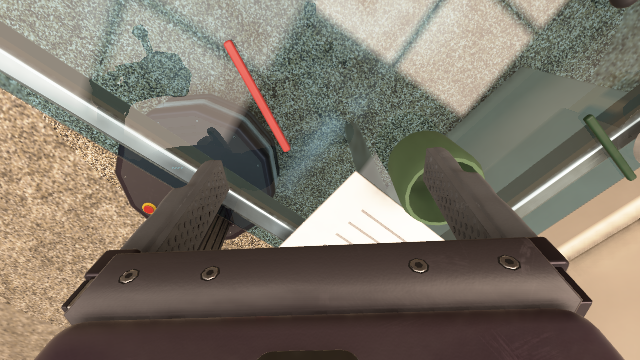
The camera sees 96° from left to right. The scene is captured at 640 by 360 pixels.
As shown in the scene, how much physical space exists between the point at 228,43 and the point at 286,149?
0.13 m

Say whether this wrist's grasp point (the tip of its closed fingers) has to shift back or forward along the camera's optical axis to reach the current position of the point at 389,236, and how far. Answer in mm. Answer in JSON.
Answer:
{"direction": "forward", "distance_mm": 286}

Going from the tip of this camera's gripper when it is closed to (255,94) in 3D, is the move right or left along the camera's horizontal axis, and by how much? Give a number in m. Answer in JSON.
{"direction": "left", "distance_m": 0.076}

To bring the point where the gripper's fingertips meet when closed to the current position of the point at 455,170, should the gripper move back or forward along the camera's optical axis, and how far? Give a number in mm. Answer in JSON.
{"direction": "back", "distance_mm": 33}

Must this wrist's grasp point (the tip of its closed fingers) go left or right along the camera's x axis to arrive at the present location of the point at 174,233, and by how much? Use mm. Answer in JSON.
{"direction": "left", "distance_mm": 57}

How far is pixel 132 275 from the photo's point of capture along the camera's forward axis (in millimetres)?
73

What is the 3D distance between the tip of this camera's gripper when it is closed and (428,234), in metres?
0.34

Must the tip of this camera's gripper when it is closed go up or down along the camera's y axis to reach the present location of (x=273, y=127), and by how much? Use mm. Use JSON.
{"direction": "up", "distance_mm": 58}

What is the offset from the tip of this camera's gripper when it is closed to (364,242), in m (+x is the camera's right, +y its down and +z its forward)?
(0.067, 0.103, 0.291)

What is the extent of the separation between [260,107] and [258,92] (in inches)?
0.67

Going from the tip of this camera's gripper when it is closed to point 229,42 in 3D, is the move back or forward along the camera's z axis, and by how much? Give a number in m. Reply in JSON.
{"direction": "forward", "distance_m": 0.144}

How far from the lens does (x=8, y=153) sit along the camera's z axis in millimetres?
1183

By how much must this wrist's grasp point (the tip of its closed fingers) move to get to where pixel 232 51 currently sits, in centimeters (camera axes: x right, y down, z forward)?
(-9.5, -13.1, 14.8)

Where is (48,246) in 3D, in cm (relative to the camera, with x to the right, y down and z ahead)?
(-132.3, 32.4, 142.4)

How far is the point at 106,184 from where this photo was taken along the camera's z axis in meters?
1.27

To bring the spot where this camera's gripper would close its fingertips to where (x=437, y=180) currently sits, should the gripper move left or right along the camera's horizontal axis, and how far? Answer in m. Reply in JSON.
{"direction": "right", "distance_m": 0.055}

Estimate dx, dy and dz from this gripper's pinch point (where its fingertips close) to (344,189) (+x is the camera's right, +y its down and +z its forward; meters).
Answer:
(0.032, 0.019, 0.242)

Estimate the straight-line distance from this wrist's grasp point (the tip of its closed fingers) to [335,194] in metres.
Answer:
0.25

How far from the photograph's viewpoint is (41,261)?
1.47 m
